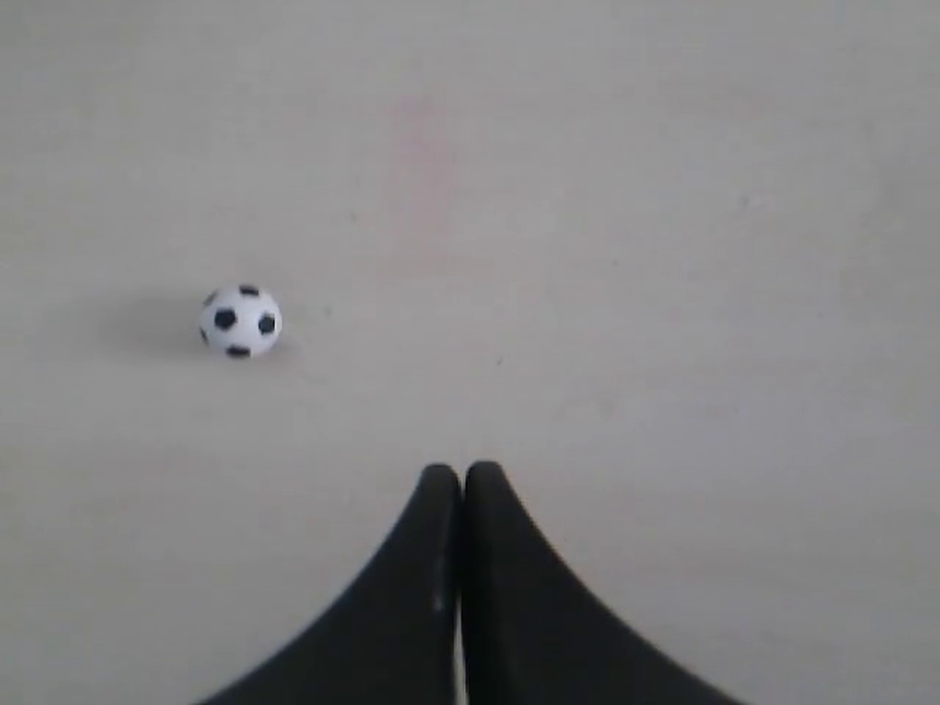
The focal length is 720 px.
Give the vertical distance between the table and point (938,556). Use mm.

~0mm

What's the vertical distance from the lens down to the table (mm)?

~323mm

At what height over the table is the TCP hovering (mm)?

~201mm

